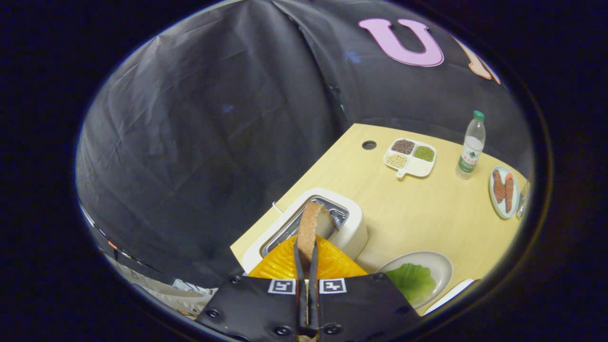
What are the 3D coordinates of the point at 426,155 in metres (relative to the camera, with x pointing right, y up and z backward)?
(0.360, 0.075, -0.369)

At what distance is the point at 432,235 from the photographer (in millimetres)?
235

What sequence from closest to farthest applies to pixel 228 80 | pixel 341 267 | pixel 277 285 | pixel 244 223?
1. pixel 277 285
2. pixel 341 267
3. pixel 228 80
4. pixel 244 223

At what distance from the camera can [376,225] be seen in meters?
0.316

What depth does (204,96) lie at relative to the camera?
0.414 metres

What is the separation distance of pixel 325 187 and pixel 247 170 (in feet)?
1.236

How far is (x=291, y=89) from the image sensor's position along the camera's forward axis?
591 millimetres

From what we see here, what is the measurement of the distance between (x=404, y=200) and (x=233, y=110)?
0.674 metres

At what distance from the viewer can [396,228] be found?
0.953ft

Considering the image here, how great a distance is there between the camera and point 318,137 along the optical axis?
76.4 cm

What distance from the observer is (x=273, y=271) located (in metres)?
0.079

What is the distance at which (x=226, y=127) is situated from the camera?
0.525 metres

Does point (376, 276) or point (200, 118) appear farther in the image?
point (200, 118)

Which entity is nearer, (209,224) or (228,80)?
(228,80)

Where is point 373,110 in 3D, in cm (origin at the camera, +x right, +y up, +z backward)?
(30.0, 35.2, -61.0)

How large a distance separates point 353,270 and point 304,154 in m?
0.741

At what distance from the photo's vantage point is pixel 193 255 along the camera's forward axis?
0.579 meters

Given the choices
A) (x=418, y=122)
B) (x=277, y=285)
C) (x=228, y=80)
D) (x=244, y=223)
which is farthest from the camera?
(x=244, y=223)

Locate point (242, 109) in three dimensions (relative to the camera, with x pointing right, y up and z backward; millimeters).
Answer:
(-267, 311, -533)

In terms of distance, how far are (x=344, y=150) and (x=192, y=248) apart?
930mm

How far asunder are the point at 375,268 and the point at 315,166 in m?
0.413

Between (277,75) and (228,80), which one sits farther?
(277,75)

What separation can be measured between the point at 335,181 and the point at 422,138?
382 mm
